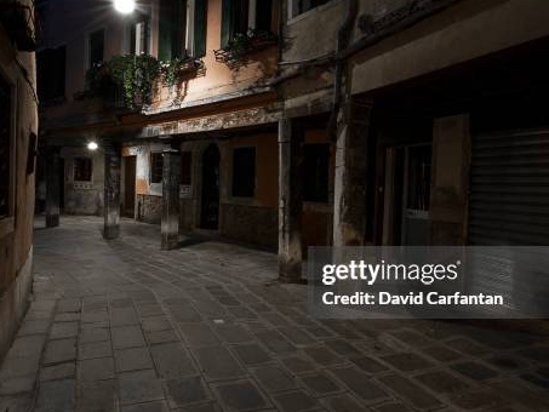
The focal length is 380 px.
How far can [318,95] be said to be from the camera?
6070mm

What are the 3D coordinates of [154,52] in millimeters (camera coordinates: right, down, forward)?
(-3109, -3961, 9436)

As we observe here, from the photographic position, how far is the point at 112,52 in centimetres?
1089

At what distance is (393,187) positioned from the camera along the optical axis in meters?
7.94

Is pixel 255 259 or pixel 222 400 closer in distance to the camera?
pixel 222 400

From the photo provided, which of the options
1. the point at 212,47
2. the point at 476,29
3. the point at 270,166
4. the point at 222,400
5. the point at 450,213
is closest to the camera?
the point at 222,400

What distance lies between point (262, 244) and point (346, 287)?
499 centimetres

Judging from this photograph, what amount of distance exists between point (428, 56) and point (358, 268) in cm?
296

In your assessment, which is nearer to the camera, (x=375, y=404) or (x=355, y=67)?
(x=375, y=404)

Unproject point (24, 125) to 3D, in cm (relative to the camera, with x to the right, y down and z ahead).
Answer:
(-319, -103, 453)

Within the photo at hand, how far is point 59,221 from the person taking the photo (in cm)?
1421

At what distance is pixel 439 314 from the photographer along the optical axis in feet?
18.8

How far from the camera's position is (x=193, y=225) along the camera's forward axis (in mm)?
13003

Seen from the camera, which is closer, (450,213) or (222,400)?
(222,400)

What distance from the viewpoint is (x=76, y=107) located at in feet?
38.3

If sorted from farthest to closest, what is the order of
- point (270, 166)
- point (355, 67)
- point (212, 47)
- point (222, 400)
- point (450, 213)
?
point (270, 166) > point (212, 47) > point (450, 213) > point (355, 67) > point (222, 400)

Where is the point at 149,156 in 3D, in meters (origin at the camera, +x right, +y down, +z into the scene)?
(-4.99, -1.96, 14.61)

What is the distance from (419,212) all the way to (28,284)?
6797mm

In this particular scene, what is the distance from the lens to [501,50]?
3.55m

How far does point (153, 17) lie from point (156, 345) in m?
8.54

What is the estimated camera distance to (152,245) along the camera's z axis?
33.3 feet

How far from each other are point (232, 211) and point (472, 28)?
865 centimetres

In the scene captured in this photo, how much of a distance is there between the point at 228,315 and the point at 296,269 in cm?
209
